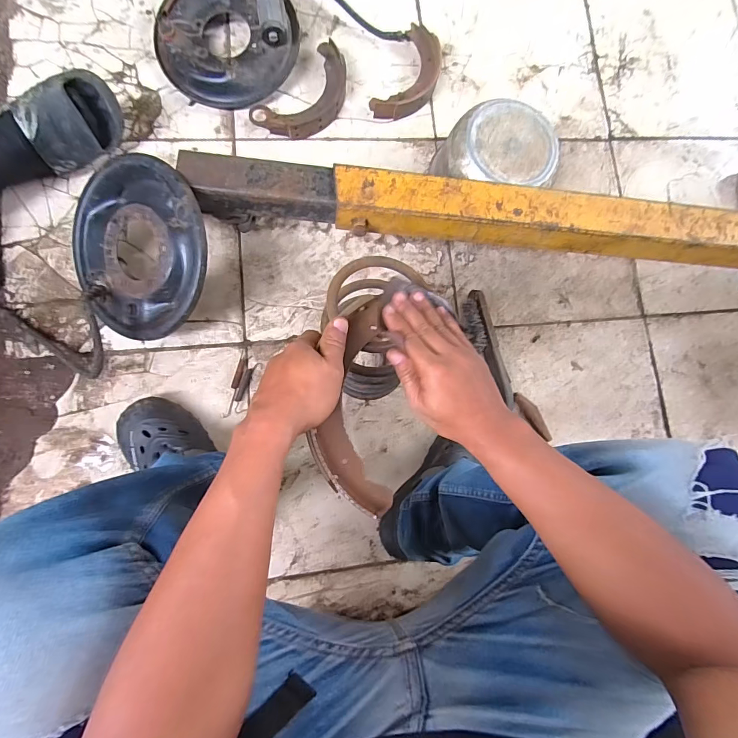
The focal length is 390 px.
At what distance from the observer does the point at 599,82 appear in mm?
852

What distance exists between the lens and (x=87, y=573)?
0.250 m

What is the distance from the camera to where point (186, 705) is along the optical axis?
20.5cm

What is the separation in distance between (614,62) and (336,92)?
637 millimetres

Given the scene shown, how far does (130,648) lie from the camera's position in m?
0.217

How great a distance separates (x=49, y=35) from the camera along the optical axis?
2.349ft

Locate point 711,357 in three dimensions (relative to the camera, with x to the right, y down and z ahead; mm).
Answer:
(721, -25, 812)

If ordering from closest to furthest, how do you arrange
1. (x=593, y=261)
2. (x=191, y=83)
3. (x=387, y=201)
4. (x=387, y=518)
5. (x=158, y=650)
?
(x=158, y=650) < (x=387, y=201) < (x=387, y=518) < (x=191, y=83) < (x=593, y=261)

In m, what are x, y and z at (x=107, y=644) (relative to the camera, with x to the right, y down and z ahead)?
(-0.161, 0.169, 0.238)

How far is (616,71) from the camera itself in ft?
2.823

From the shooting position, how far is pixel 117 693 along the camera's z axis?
20.4 cm

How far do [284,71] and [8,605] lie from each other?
0.877 meters

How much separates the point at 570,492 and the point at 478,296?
18.84 inches

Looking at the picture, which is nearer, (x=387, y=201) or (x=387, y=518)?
(x=387, y=201)

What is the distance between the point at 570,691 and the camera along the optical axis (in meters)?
0.307

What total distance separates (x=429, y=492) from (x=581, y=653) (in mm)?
267

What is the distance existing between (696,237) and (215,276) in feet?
2.715

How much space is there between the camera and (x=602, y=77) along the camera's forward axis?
2.804 feet

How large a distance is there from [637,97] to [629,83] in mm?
37

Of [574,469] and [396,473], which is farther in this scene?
[396,473]

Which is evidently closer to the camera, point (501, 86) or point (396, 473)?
point (396, 473)

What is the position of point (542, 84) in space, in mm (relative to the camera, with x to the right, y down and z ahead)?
(374, -612, 831)

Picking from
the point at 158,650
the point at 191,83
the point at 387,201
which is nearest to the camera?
the point at 158,650
